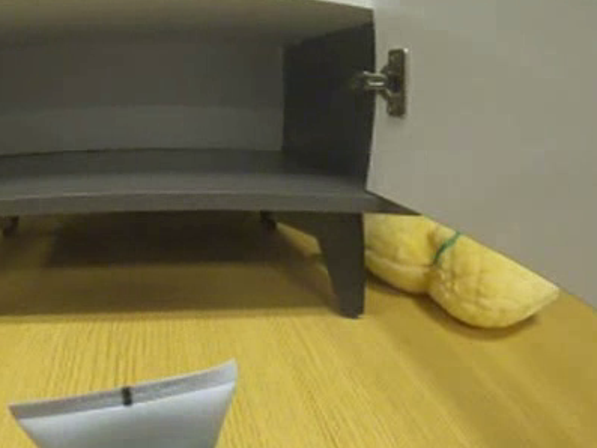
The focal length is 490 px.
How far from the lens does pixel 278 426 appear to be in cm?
23.2

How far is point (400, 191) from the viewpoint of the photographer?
1.091 ft

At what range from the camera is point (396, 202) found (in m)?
0.337

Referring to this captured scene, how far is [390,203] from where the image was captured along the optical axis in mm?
351

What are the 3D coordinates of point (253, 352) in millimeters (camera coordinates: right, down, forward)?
(-27, 92, 299)

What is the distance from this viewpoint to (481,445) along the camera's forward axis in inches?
9.40

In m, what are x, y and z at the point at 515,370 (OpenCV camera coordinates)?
(0.168, 0.109, 0.328)

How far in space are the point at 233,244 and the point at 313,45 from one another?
9.98 inches

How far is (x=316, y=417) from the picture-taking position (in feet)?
0.799

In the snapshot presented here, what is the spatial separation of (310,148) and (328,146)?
4.4cm

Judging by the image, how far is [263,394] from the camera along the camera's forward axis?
0.840ft

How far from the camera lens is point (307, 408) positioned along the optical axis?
251mm

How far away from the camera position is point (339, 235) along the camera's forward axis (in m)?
0.379

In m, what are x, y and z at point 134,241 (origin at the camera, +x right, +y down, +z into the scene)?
(-0.162, 0.018, 0.474)
